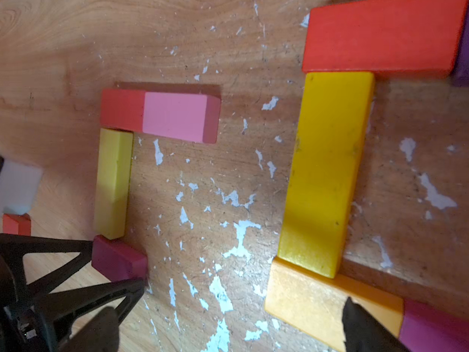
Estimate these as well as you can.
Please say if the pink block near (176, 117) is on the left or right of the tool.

left

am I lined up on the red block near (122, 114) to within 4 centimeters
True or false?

false

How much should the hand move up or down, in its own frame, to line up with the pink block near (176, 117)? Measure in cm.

up by 4.3 centimeters

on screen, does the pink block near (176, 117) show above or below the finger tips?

above

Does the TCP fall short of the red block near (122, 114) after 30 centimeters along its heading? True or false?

false

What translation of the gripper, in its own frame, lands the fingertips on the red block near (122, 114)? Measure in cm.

left by 9.0 centimeters, up by 3.7 centimeters, forward by 14.1 centimeters

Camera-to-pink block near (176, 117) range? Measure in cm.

17.3 centimeters

